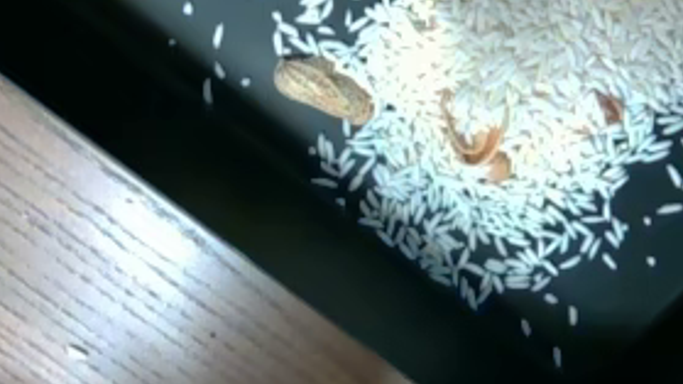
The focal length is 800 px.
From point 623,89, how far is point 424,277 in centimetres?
7.7

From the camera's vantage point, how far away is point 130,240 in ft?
0.789

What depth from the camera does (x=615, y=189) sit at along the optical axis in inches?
8.51

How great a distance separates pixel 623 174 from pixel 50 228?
0.167 meters

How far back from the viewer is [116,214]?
0.238m

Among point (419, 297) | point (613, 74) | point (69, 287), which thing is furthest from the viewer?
point (69, 287)

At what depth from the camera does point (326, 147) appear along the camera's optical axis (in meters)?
0.221

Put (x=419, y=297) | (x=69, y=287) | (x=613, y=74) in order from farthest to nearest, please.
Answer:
(x=69, y=287) > (x=419, y=297) > (x=613, y=74)

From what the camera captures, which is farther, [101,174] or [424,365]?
[101,174]

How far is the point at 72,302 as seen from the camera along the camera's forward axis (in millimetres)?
250

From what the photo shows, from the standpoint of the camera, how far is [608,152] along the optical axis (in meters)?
0.212

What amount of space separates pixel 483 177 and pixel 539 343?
57 millimetres

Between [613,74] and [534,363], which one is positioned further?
[534,363]

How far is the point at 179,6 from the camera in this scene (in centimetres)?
21.0

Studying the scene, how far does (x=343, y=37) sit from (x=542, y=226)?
0.251ft

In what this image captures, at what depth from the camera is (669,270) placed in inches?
8.81

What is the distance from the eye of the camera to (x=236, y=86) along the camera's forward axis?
217mm

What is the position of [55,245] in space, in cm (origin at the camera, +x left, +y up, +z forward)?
(8.6, -1.6, 24.3)

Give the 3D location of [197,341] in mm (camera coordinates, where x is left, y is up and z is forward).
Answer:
(44, -46, 251)

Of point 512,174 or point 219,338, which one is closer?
point 512,174

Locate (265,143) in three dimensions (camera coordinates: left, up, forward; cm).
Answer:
(2.1, 1.4, 22.2)

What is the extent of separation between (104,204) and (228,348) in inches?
2.30

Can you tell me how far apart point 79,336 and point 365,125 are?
0.115 metres
